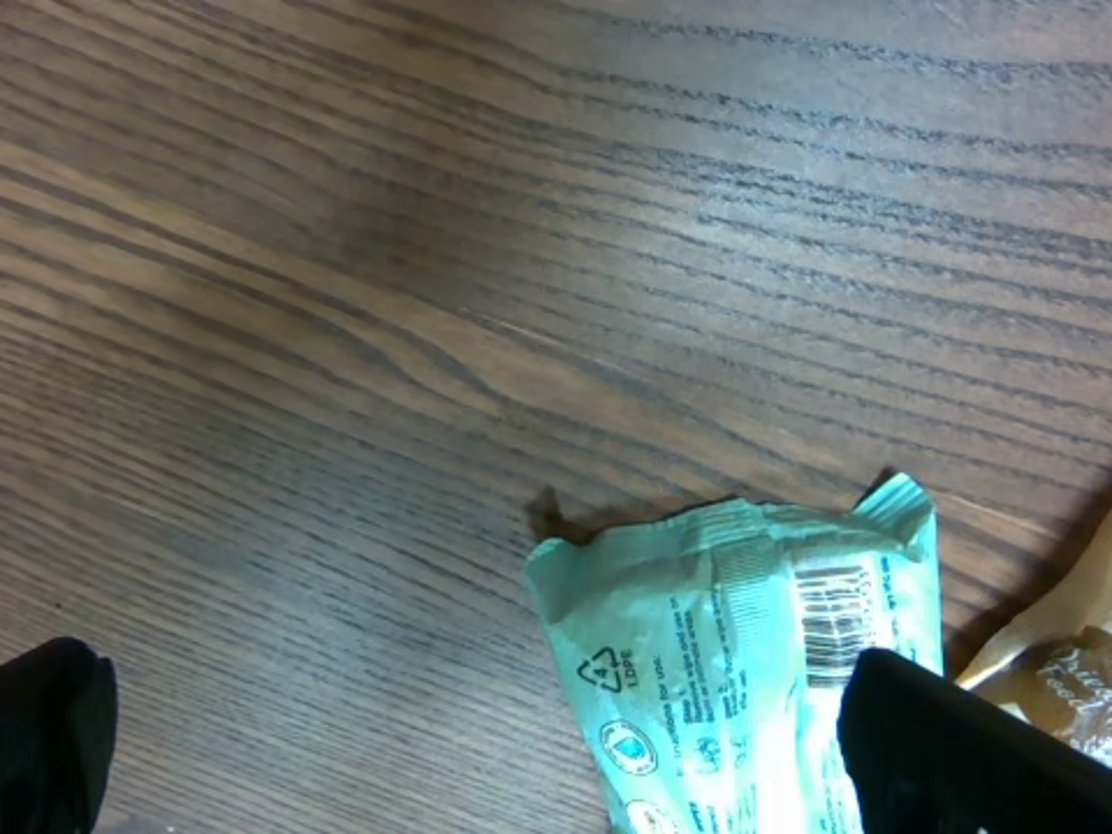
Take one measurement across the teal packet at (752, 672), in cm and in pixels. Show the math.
True size ≈ 7.3 cm
Opposite edges: (571, 700), (940, 644)
Size in pixels = √((940 - 571)² + (700 - 644)²) = 373 px
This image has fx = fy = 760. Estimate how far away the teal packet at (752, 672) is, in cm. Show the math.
Distance from the camera = focal length · true size / size in pixels = 760 · 7.3 / 373 = 14.9 cm
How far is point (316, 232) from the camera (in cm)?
15.5
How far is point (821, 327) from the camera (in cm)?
14.9
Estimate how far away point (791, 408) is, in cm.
15.4
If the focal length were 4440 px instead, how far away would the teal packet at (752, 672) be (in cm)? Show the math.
Distance from the camera = focal length · true size / size in pixels = 4440 · 7.3 / 373 = 86.9 cm
